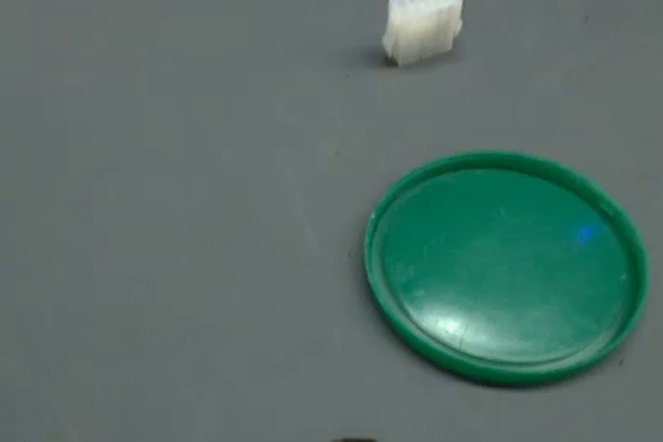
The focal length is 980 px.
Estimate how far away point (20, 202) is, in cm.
33.1
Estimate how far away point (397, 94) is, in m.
0.357
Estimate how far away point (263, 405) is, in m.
0.281
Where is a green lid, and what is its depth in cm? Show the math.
Position in the image: (504, 266)
Endpoints: (365, 269), (647, 269)
Apparent size = 647 - 365 = 282 px
Real size ≈ 8.5 cm
Distance from the camera = focal length * real size / apparent size = 980 * 8.5 / 282 = 29.5 cm
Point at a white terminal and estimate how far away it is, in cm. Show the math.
Position in the image: (423, 25)
Endpoints: (382, 36), (461, 13)
Apparent size = sqrt((461 - 382)^2 + (36 - 13)^2) = 82 px
Real size ≈ 3.0 cm
Distance from the camera = focal length * real size / apparent size = 980 * 3.0 / 82 = 35.9 cm
